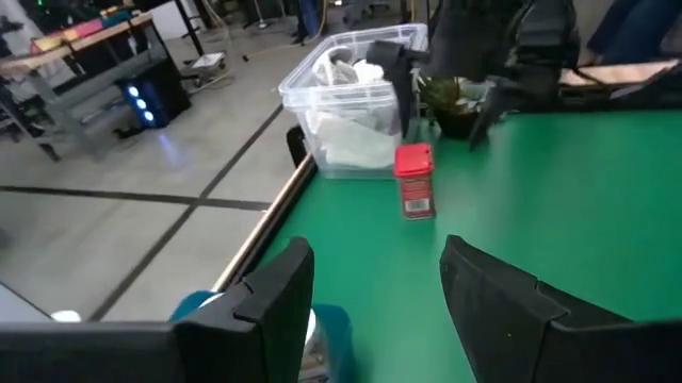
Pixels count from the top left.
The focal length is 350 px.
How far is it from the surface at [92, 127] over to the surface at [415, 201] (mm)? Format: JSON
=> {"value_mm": 3797}
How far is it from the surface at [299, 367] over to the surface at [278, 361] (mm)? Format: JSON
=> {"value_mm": 20}
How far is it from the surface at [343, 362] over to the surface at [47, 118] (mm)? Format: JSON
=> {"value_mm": 4186}
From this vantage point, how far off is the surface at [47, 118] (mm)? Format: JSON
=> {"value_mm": 3259}
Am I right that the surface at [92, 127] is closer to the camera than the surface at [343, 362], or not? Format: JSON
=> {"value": false}
